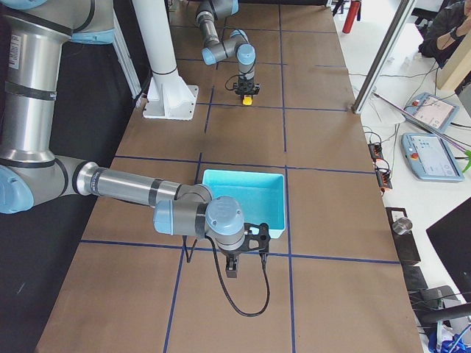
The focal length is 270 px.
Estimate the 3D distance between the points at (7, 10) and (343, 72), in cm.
159.2
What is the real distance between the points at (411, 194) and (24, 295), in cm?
160.5
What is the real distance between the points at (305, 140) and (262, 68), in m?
0.610
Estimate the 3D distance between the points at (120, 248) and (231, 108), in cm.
87.3
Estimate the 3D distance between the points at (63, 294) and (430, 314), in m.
1.272
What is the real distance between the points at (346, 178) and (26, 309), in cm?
130.9
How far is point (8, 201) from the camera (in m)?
0.580
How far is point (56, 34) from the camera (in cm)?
55.0
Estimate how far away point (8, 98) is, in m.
0.560
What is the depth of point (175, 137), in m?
1.345
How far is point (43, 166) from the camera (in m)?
0.611
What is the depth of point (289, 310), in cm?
90.4
